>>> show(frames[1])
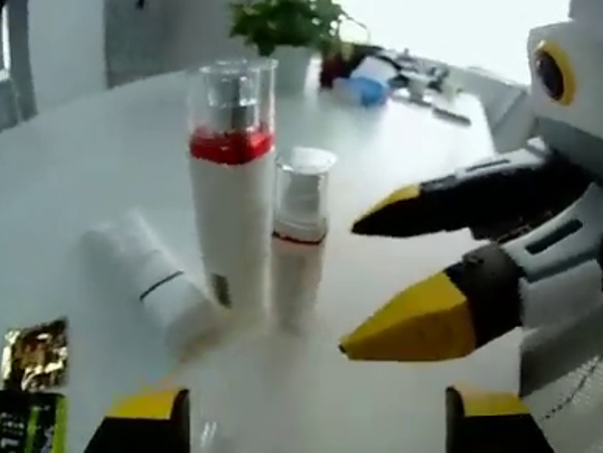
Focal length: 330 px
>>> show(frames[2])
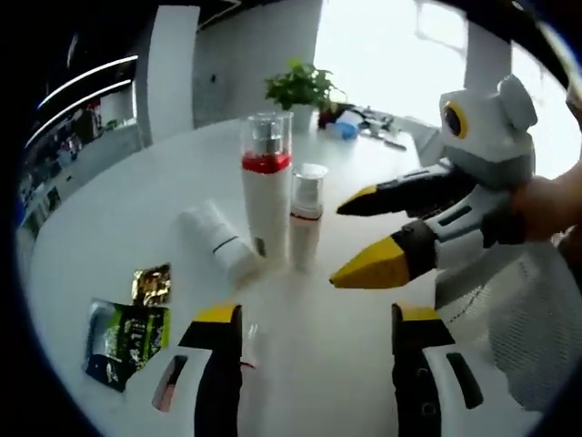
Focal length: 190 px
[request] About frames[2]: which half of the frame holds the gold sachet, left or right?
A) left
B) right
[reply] A
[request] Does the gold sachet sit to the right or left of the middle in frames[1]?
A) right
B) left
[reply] B
